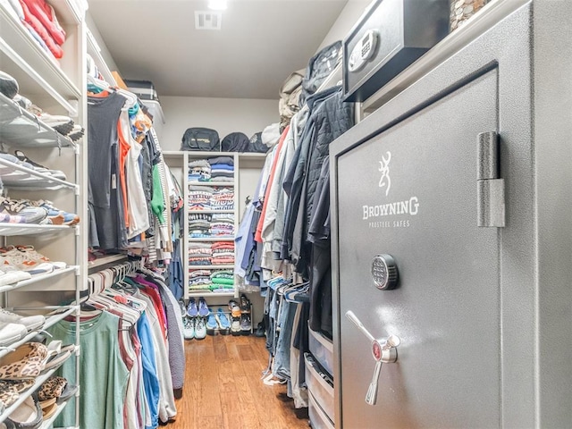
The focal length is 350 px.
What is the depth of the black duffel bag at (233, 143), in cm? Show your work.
Edges: (220, 142), (249, 142)
Actual size across the view ≈ 30.5 cm
Size in the image = 249 − 220 = 29 px
Depth = focal length × actual size / size in the image = 350 × 30.5 / 29 = 368.1 cm
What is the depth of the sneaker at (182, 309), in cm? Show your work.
Edges: (180, 298), (185, 317)
Actual size across the view ≈ 20.5 cm
Size in the image = √((185 − 180)² + (317 − 298)²) = 20 px
Depth = focal length × actual size / size in the image = 350 × 20.5 / 20 = 358.8 cm
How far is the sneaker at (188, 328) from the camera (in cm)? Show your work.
Edges: (188, 316), (188, 340)
Actual size across the view ≈ 23.3 cm
Size in the image = 340 − 316 = 24 px
Depth = focal length × actual size / size in the image = 350 × 23.3 / 24 = 339.8 cm
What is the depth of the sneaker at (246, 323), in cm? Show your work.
Edges: (246, 313), (246, 334)
Actual size across the view ≈ 22.5 cm
Size in the image = 334 − 313 = 21 px
Depth = focal length × actual size / size in the image = 350 × 22.5 / 21 = 375.0 cm
